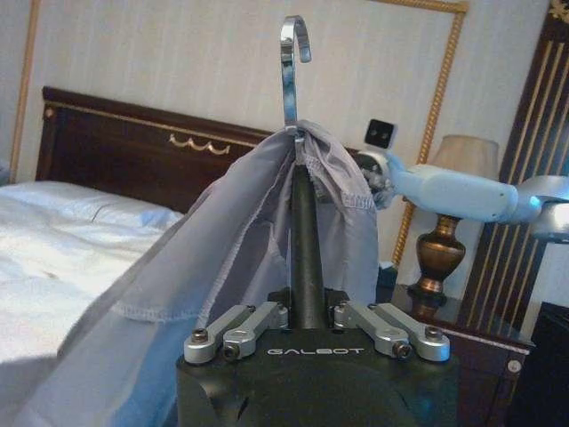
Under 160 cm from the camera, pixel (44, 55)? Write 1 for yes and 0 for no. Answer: 0
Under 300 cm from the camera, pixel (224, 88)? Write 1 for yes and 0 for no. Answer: 1
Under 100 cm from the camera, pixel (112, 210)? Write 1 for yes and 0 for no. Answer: 0
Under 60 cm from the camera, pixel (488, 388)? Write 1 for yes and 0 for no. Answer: 0
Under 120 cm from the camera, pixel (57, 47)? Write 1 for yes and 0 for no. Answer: 0
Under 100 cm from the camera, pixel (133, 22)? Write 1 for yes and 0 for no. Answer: 0
